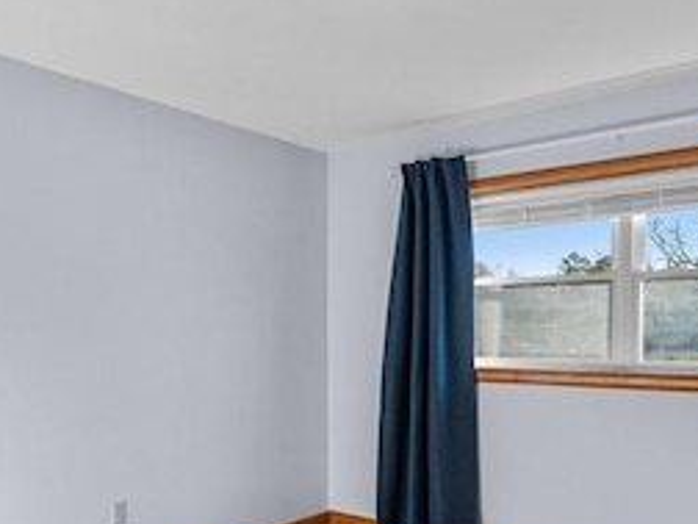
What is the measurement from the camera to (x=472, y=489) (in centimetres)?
358

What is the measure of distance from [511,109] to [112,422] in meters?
2.46

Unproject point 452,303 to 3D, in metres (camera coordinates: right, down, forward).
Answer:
(0.53, 0.24, 3.71)

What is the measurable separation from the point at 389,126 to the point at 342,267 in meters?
0.89

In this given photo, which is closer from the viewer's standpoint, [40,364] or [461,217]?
[40,364]

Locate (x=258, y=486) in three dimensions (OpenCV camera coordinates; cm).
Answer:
(-51, 129, 388)

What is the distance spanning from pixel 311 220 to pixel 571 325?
1.69 m

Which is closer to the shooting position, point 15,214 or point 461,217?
point 15,214

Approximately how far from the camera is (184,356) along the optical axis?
3587mm

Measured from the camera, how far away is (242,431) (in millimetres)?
3835

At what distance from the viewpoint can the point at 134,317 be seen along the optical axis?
11.1 ft

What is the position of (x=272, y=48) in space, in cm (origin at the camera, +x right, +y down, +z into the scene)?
(-30, -81, 292)

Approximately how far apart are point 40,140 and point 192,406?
56.7 inches

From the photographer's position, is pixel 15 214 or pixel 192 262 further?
pixel 192 262

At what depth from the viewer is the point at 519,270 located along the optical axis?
3737 mm

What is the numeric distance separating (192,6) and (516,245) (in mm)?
2014

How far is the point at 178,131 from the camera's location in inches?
145

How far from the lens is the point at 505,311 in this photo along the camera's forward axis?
3.79 metres

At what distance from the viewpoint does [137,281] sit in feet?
11.2

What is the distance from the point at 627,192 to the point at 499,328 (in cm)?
93

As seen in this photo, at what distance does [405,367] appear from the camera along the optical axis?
386 cm
